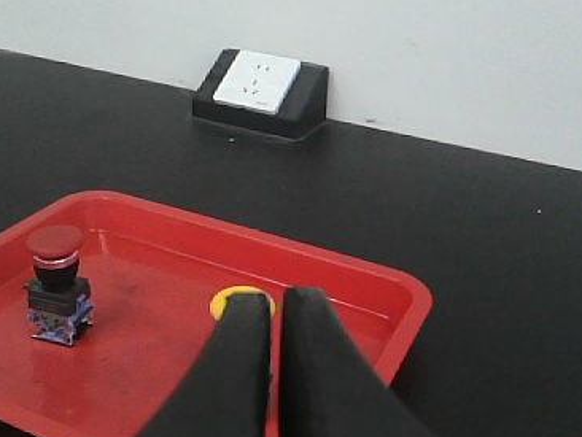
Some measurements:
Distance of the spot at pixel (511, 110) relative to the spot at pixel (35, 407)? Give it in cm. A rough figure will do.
61 cm
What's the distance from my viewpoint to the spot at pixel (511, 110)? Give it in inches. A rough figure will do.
35 in
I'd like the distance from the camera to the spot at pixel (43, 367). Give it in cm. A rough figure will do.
53 cm
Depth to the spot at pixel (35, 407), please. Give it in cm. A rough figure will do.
50 cm
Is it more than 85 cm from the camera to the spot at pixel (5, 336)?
no
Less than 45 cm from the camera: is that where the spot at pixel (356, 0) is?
no
